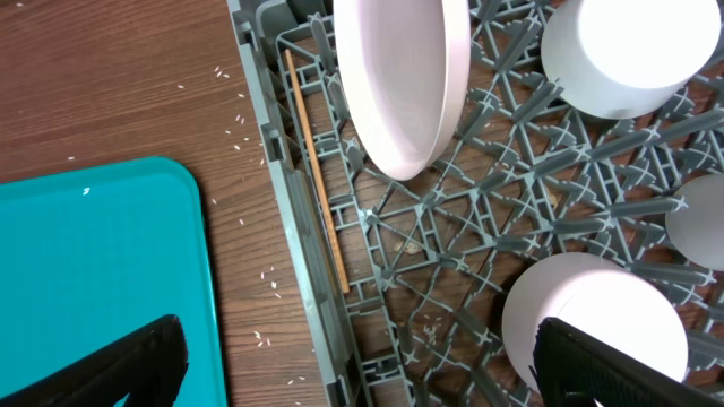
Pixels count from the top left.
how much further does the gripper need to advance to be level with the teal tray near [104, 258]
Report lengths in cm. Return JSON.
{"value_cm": 24.2}
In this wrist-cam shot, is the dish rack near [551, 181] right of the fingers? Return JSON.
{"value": true}
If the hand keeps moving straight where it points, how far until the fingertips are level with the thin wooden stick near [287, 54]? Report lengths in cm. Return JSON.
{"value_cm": 31.5}
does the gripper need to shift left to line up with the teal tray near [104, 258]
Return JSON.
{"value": true}
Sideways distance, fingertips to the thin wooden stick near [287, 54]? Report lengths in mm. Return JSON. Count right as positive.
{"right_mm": -72}
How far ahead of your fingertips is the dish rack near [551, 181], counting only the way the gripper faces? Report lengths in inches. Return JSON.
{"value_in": 9.4}
